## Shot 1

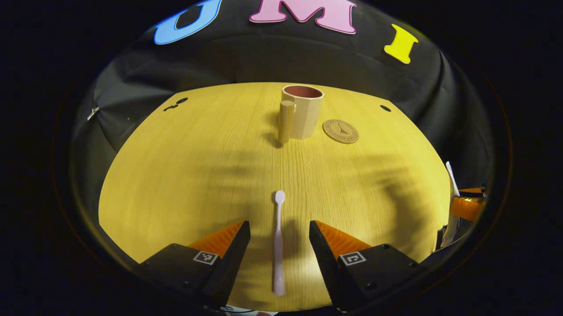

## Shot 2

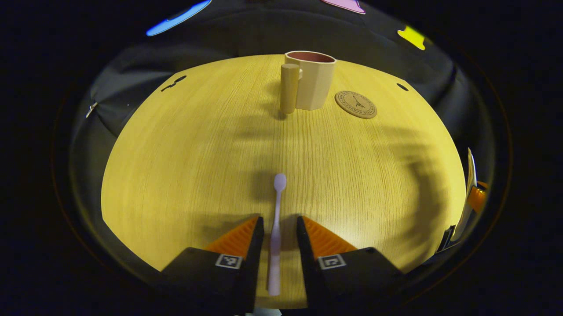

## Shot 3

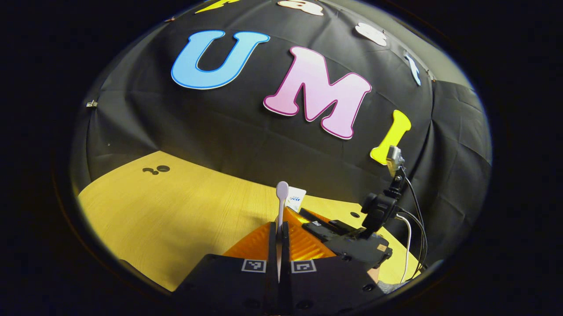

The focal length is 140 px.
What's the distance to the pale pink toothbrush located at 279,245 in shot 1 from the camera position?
143 millimetres
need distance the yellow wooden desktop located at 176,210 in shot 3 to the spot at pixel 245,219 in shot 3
181 millimetres
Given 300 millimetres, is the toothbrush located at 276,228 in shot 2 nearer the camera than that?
yes
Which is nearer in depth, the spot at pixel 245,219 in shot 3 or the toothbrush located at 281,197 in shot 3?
the toothbrush located at 281,197 in shot 3
